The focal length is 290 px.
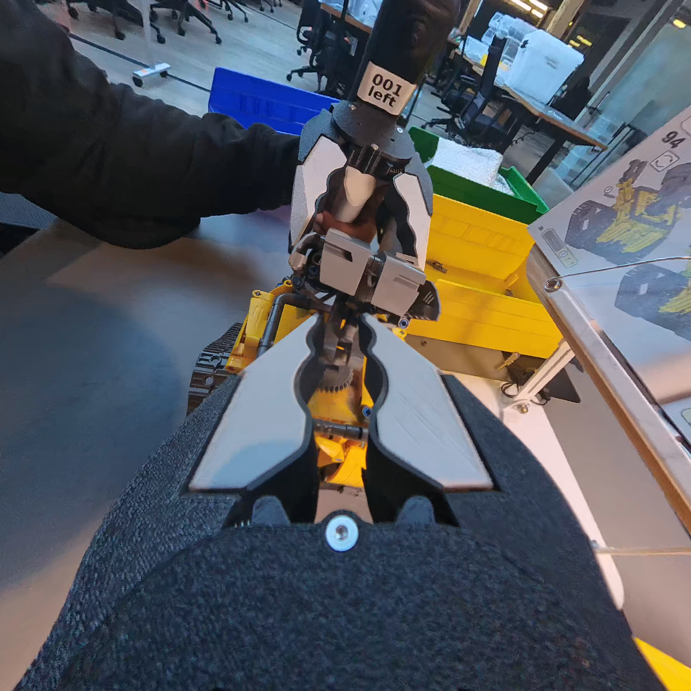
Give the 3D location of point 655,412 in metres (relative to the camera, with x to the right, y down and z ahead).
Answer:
(0.167, 0.036, 0.157)

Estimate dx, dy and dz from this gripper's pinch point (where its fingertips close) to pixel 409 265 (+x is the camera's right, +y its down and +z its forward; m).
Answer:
(0.034, -0.028, 0.001)

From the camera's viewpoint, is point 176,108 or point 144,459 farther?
point 176,108

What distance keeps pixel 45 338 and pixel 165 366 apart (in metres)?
0.095

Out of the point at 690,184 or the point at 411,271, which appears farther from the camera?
the point at 690,184

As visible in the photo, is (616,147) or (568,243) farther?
(616,147)

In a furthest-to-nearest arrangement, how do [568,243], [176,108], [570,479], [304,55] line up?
[304,55]
[570,479]
[176,108]
[568,243]

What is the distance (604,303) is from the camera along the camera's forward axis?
7.92 inches

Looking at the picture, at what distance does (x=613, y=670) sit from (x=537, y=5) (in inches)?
296.12

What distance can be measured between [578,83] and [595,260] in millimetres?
6420

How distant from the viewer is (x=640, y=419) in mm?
159

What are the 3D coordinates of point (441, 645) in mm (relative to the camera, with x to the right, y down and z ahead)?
(13, 41, 40)

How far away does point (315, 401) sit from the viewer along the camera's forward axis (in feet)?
0.540

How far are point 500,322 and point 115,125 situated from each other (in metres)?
0.455

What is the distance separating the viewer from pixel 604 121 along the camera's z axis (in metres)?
4.339

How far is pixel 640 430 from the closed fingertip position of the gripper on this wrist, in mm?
173

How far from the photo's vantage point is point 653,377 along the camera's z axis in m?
0.165

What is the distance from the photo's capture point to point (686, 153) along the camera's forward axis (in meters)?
0.199

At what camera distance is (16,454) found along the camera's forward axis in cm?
19.5

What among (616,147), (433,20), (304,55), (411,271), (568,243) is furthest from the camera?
(616,147)

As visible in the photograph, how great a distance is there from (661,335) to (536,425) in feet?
0.706

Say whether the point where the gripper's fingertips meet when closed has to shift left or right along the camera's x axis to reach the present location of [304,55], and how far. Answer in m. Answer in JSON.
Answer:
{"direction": "left", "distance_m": 0.542}

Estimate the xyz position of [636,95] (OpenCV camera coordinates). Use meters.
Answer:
(4.015, -3.454, 4.000)

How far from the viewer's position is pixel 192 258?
1.139 feet

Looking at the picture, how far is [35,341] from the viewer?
0.240 meters

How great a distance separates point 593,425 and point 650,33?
675.3cm

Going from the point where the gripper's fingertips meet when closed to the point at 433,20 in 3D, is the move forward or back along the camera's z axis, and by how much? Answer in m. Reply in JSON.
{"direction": "forward", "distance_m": 0.024}
